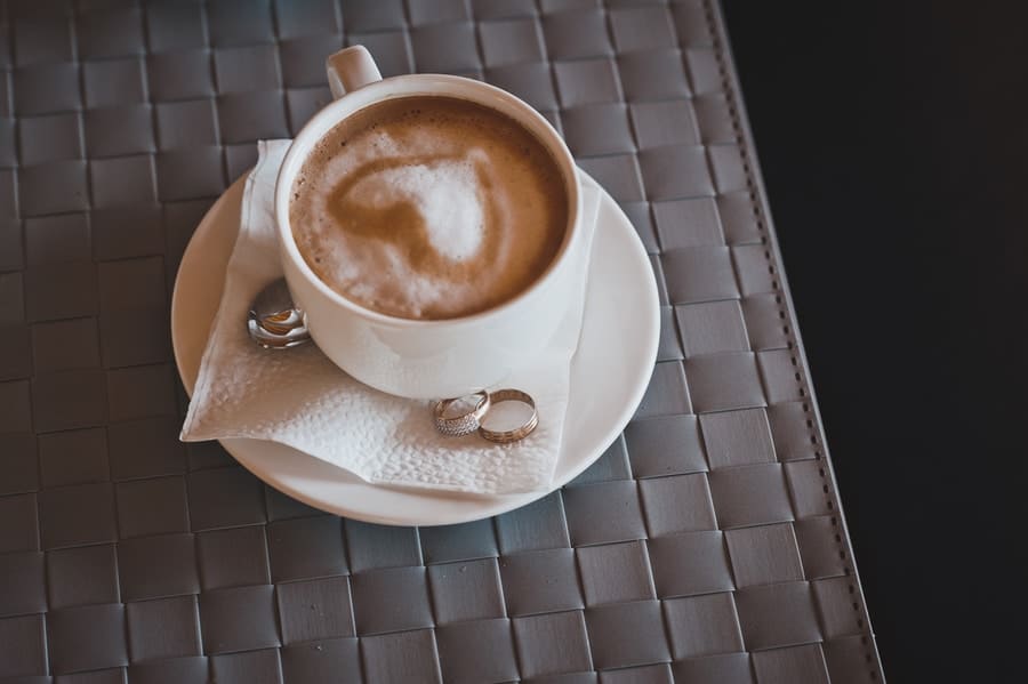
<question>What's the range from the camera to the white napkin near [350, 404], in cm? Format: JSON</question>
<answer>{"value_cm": 46.1}</answer>
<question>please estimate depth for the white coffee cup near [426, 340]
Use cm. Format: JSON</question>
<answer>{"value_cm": 42.6}</answer>
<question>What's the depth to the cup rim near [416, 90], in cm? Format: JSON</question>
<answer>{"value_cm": 46.1}</answer>
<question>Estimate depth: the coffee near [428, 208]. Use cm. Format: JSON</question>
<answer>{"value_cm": 44.1}</answer>
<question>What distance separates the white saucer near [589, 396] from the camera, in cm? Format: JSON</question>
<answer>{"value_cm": 47.6}</answer>
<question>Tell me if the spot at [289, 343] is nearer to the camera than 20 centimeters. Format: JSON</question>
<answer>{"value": false}</answer>
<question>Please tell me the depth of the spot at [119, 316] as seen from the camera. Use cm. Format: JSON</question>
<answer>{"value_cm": 51.0}</answer>
